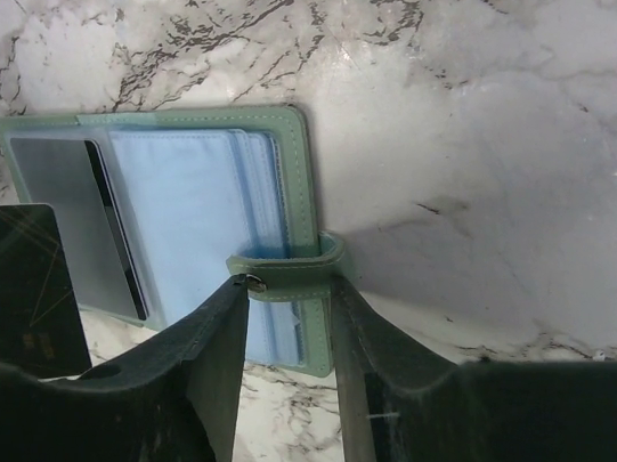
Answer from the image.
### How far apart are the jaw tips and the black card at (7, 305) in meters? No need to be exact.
0.11 m

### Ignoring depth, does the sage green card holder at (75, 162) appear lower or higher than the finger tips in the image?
higher

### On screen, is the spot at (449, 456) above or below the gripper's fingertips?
below

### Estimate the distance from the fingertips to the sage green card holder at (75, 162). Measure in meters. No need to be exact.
0.11 m

